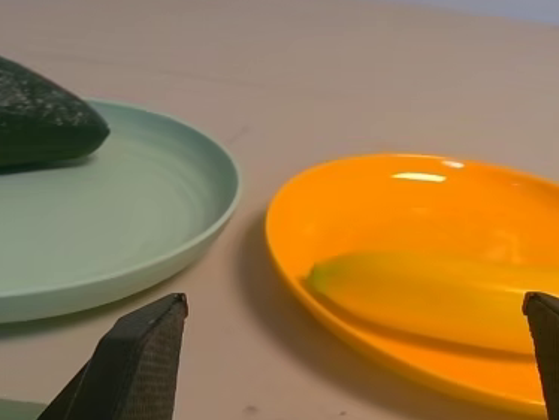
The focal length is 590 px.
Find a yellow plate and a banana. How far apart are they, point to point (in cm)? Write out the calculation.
Yellow plate: pixel (425, 204), depth ≈ 29.8 cm
Banana: pixel (444, 298), depth ≈ 19.9 cm
Difference across the image ≈ 4.6 cm
Depth difference = 29.8 − 19.9 = 9.9 cm
Straight-line distance = √(difference across the image² + depth difference²) = √(4.6² + 9.9²) = 10.9 cm
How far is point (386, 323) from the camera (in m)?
0.207
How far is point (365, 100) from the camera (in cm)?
43.7
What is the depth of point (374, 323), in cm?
21.2
